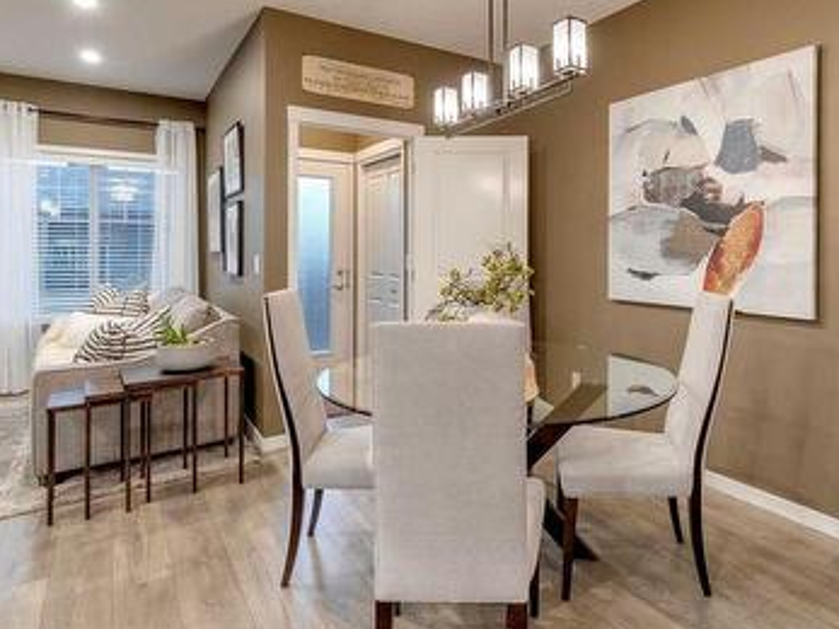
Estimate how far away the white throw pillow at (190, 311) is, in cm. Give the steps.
Endpoints: (169, 312), (211, 312)
Physical span ~ 27.1 cm
Apparent span = 211 - 169 = 42 px
Focal length ~ 590 px
Distance = focal length * physical span / apparent span = 590 * 27.1 / 42 = 380.7 cm
